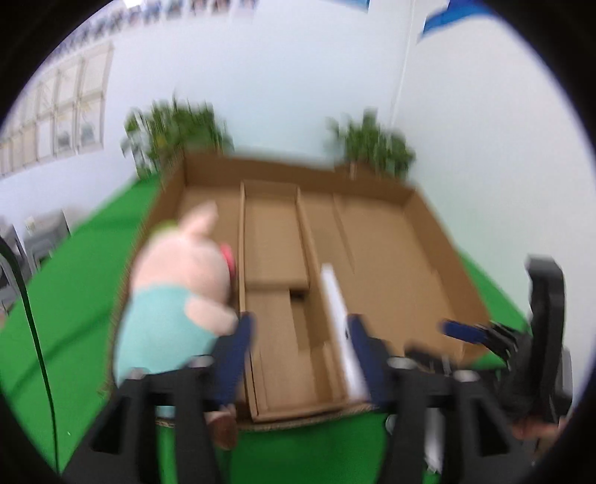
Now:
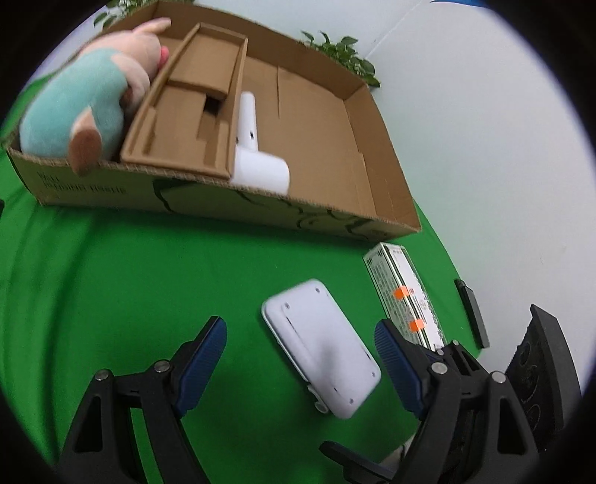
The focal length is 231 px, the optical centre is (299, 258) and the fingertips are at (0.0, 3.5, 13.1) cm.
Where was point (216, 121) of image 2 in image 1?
[306, 314]
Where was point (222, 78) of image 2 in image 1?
[297, 262]
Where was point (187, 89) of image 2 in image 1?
[269, 291]
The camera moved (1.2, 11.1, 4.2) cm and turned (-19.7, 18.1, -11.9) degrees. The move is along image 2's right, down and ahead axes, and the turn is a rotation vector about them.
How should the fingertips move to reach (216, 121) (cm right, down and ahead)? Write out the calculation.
Same point in image 1: (306, 314)
Lens distortion: too large to triangulate
Estimated depth ≈ 20.0 cm
Right of the camera ≈ -8.7 cm
Down from the camera ≈ -14.5 cm
From the fingertips = (right, down, depth) - fingertips = (-8.7, -14.5, 20.0) - (0.0, 3.5, 13.1) = (-8.7, -18.0, 6.9) cm
Between the fingers? no
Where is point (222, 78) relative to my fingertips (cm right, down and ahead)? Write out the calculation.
Same point in image 1: (297, 262)
Lens distortion: too large to triangulate
Estimated depth ≈ 18.1 cm
Right of the camera ≈ -8.3 cm
Down from the camera ≈ -19.4 cm
From the fingertips = (right, down, depth) - fingertips = (-8.3, -19.4, 18.1) - (0.0, 3.5, 13.1) = (-8.3, -22.9, 5.0) cm
Between the fingers? no
